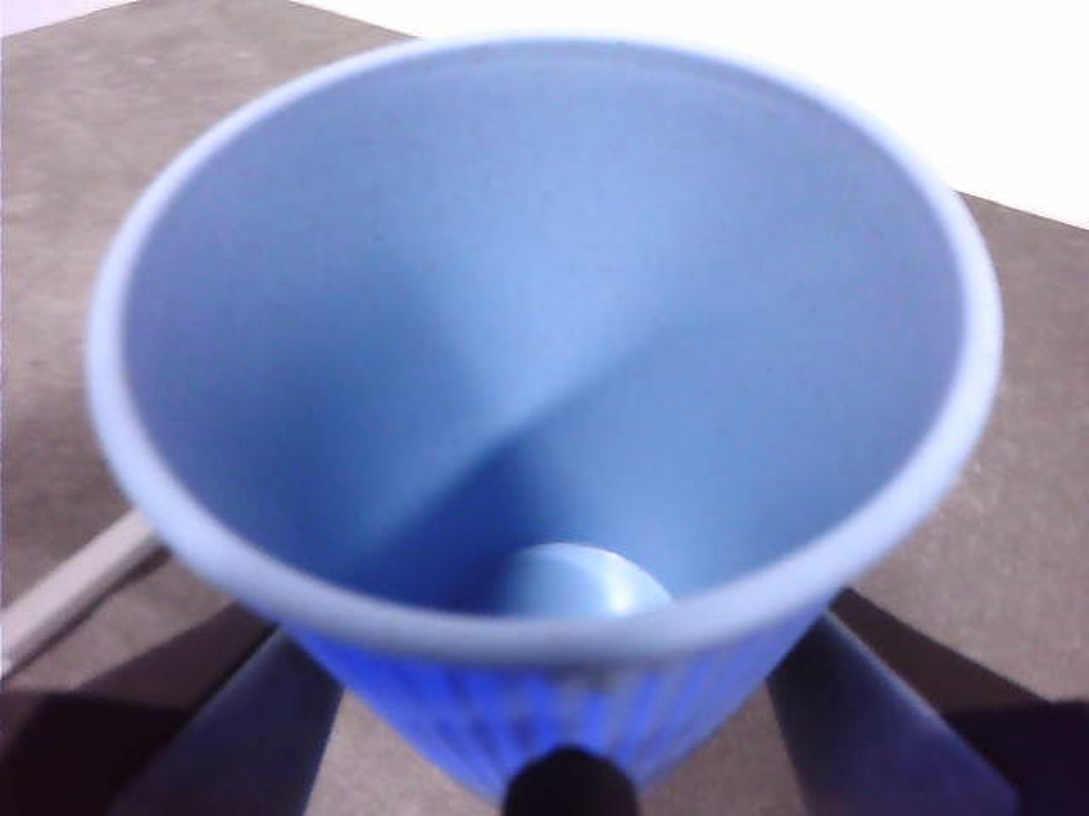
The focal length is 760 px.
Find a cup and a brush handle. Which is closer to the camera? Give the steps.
Cup: at (545, 342), depth ≈ 12.1 cm
Brush handle: at (68, 594), depth ≈ 30.3 cm
Compare the depths: 12.1 < 30.3
Answer: cup
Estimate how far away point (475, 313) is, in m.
0.116
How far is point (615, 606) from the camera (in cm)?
10.3
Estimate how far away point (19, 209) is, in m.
0.498
